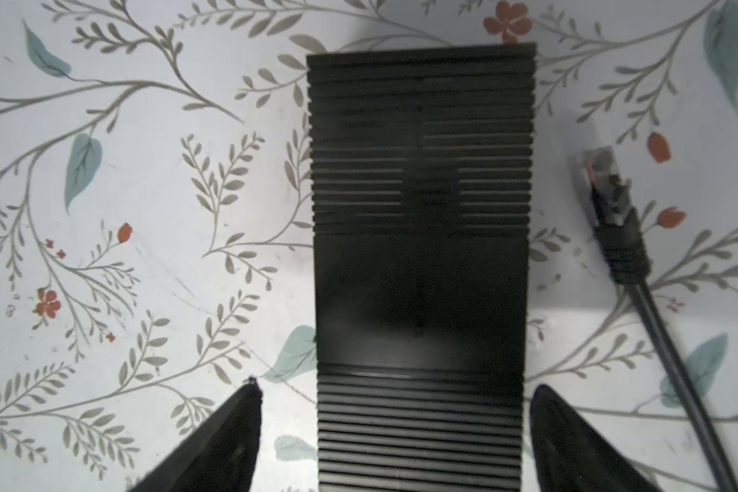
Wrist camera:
Q1. One statement says the plug is right of the image centre; another says it is left. Which should be accepted, the first or the second?
1. the second
2. the first
A1. 2.

Q2. Which direction, right or left from the camera's perspective, does the black ribbed switch travel if someone pushes it directly away from the plug?
1. right
2. left
A2. 2.

